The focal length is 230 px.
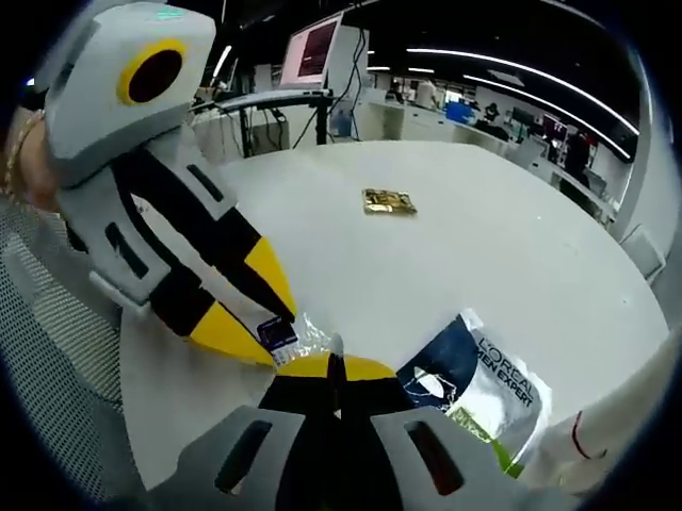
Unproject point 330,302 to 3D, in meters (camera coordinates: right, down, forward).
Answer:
(-0.005, 0.033, 0.155)

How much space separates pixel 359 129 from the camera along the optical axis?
3.187 meters

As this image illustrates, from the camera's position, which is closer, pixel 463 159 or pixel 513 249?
pixel 513 249

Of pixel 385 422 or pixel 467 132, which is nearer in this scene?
pixel 385 422

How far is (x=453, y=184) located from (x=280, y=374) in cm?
39.1

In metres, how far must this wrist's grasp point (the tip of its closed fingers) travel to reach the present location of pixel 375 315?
0.029

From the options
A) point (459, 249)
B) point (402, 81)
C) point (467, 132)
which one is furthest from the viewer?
point (402, 81)

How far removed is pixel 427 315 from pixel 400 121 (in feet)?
11.942

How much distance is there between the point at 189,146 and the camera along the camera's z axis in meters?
0.092

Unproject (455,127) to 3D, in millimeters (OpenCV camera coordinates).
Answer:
(1249, -1375, 1879)

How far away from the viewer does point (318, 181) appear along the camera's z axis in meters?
0.313

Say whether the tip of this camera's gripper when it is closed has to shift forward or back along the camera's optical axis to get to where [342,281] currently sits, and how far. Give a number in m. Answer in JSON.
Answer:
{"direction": "forward", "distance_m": 0.044}

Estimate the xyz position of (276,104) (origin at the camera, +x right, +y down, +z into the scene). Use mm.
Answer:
(-152, -373, 450)

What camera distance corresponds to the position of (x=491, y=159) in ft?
2.024

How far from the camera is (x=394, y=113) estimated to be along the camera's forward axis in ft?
9.713

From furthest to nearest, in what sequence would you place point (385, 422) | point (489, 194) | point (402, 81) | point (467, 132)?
point (402, 81), point (467, 132), point (489, 194), point (385, 422)

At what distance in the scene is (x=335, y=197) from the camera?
10.87 inches

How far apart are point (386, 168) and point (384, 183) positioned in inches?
2.88

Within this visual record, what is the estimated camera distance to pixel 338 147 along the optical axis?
0.475m

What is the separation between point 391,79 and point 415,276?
575.1cm

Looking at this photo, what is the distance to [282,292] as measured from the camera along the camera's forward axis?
12.3 cm

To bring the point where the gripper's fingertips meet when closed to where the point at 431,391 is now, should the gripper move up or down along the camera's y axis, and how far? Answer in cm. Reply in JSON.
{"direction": "down", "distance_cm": 2.1}

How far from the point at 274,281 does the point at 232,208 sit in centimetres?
4.6

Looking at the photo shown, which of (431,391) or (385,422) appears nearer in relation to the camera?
(385,422)

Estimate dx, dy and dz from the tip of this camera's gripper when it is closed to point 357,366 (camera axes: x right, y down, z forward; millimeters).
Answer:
(-3, -6, -36)

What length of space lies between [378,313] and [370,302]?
11 millimetres

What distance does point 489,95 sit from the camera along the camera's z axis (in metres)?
3.173
